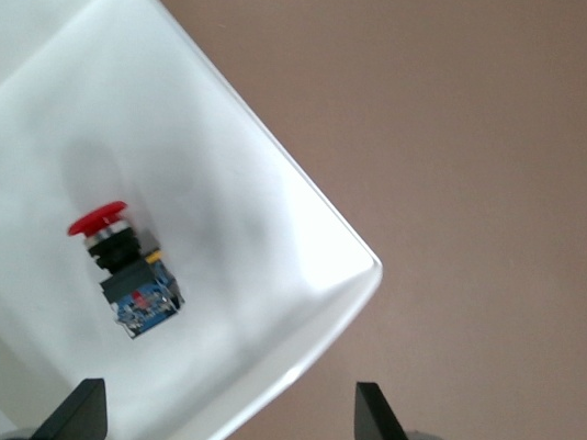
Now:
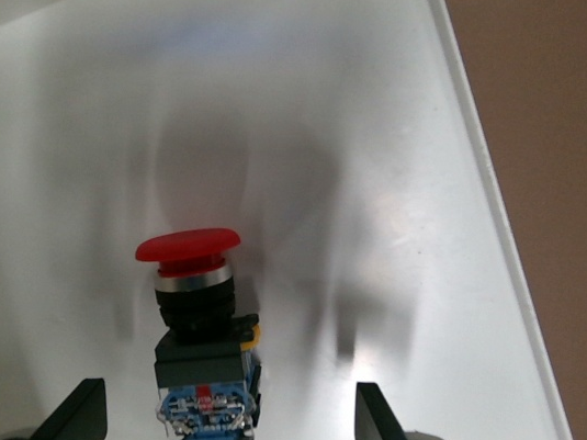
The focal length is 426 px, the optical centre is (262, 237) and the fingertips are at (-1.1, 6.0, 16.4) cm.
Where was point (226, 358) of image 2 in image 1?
[140, 270]
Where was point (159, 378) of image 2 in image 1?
[108, 298]
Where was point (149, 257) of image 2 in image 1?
[76, 231]
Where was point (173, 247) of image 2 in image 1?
[87, 220]
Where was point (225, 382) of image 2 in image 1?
[146, 284]
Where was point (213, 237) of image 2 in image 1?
[108, 207]
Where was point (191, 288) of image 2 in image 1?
[104, 238]
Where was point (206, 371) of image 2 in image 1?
[132, 282]
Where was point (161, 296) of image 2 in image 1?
[91, 251]
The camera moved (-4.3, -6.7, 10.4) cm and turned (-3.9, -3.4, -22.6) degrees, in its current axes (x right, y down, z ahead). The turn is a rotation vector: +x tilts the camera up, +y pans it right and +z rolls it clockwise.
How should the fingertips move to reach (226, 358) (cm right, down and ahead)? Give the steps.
In image 1: (140, 270)
Lens distortion: small
Without the rotation = (140, 270) rotated by (3.9, 3.4, 22.6) degrees = (169, 198)
Parallax in y = 198 - 358 = -160 px
Pixels from centre = 198 - 237 = -39 px
Depth = (focal length * move down - pixels from centre * move ahead) / parallax = (426 * (-6.7) - (-39) * 10.4) / (-160) = (-2854.2 - (-405.6)) / (-160) = -2448.6 / (-160) = 15.3 cm
Right of the camera = (x - centre x) * depth / focal length = (226 - 262) * 15.3 / 426 = -1.3 cm
Down from the camera = (y - centre y) * depth / focal length = (358 - 237) * 15.3 / 426 = 4.3 cm
From the fingertips = (right, down, depth) - fingertips = (-1.3, 4.3, 15.3) - (-1.1, 6.0, 16.4) = (-0.2, -1.7, -1.1) cm
If I closed now, would that point be between the fingertips? maybe
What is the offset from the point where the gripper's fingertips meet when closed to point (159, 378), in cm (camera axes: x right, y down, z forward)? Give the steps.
In image 1: (108, 298)
Lens distortion: small
Without the rotation = (108, 298) rotated by (3.9, 3.4, 22.6) degrees = (130, 211)
Parallax in y = 211 - 378 = -167 px
Pixels from centre = 211 - 237 = -26 px
Depth = (focal length * move down - pixels from centre * move ahead) / parallax = (426 * (-6.7) - (-26) * 10.4) / (-167) = (-2854.2 - (-270.4)) / (-167) = -2583.8 / (-167) = 15.5 cm
Right of the camera = (x - centre x) * depth / focal length = (159 - 262) * 15.5 / 426 = -3.7 cm
Down from the camera = (y - centre y) * depth / focal length = (378 - 237) * 15.5 / 426 = 5.1 cm
From the fingertips = (right, down, depth) - fingertips = (-3.7, 5.1, 15.5) - (-1.1, 6.0, 16.4) = (-2.6, -0.9, -0.9) cm
If I closed now, would that point be between the fingertips? maybe
